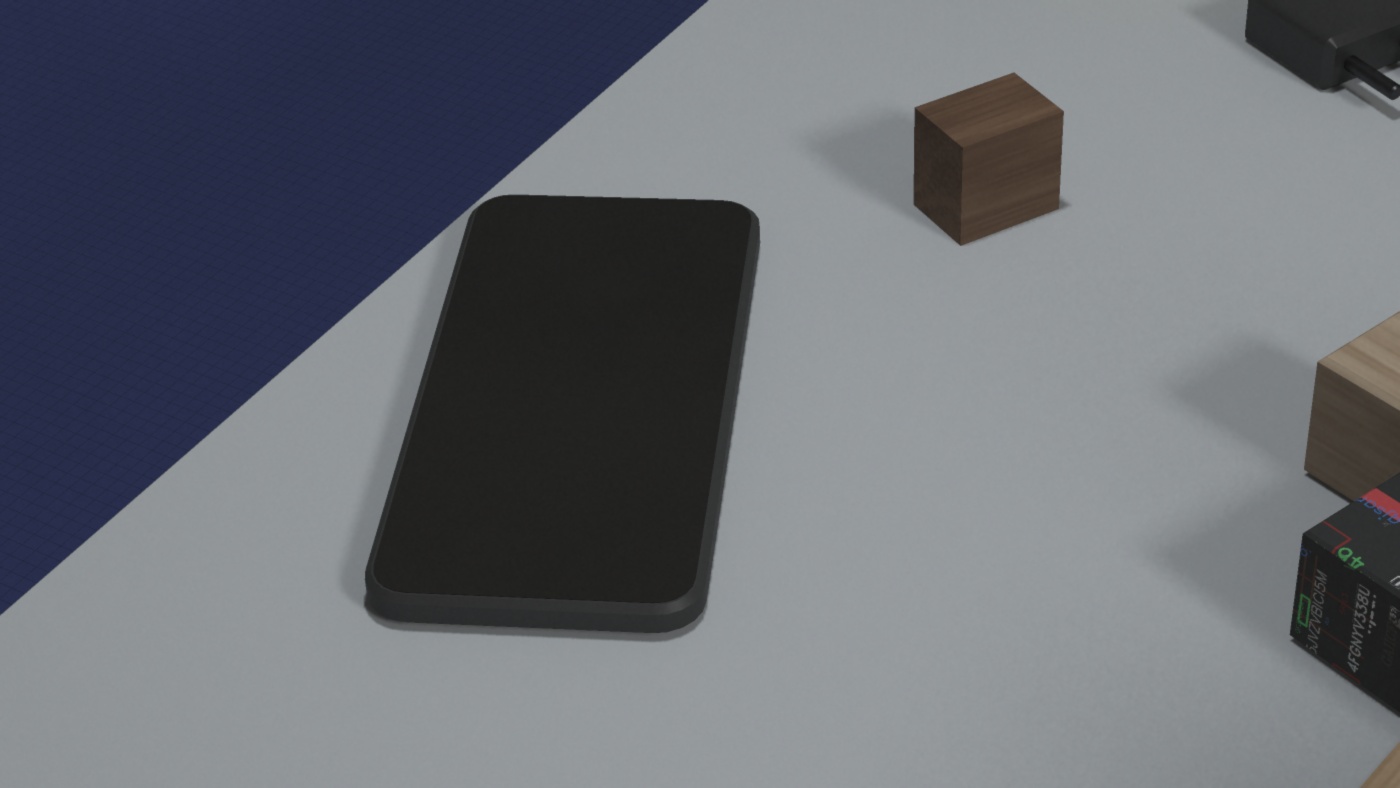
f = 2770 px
<question>How wide does the hand have to open to take the block at 987,158 in cm? Number only.</question>
<answer>3.9</answer>
<question>Find the depth of the block at 987,158. Use cm. Number only.</question>
<answer>66.8</answer>
<question>From where this photo was taken, how far away is the phone in cm? Number only.</question>
<answer>62.0</answer>
